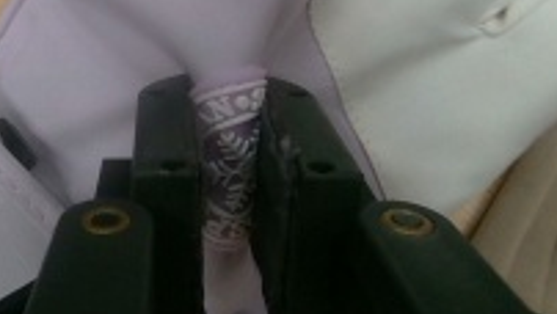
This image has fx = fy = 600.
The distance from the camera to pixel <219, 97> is ten centimetres.
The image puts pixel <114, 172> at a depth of nine centimetres.
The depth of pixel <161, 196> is eight centimetres.
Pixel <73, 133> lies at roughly twelve centimetres from the camera.
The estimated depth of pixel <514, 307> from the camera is six centimetres.
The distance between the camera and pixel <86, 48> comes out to eleven centimetres.
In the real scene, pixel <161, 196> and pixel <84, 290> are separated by two centimetres, point to point.
